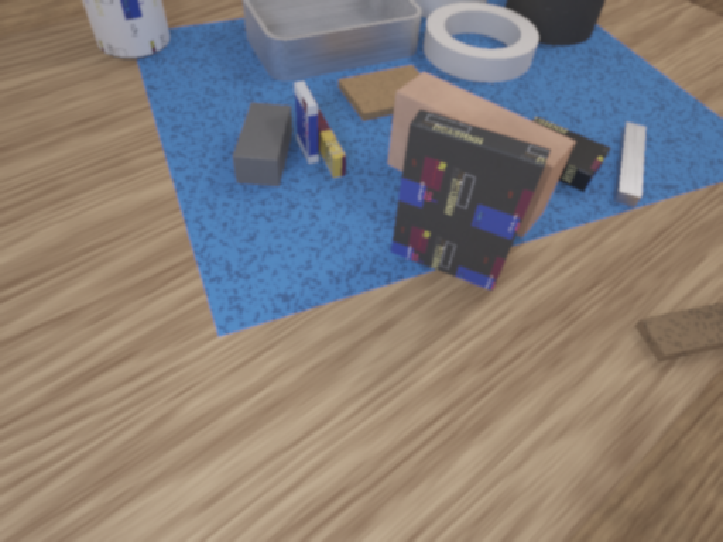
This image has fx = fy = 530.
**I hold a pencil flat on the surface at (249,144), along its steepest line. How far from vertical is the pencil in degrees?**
About 90°.

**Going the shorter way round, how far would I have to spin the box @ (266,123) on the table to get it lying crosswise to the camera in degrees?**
About 86°.

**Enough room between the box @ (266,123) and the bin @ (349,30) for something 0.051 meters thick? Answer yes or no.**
Yes.

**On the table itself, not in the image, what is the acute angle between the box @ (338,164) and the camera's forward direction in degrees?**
About 25°.

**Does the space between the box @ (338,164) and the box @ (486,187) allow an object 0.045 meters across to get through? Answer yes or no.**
Yes.

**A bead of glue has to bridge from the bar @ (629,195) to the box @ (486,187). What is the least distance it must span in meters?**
About 0.128 meters.

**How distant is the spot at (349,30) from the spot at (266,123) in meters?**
About 0.140 meters.

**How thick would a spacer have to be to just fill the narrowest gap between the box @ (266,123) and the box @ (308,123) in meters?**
About 0.005 meters.

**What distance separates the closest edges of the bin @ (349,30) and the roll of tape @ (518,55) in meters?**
About 0.008 meters.

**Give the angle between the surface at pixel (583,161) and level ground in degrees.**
About 1°.

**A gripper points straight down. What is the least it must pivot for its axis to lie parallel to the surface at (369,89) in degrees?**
About 90°.

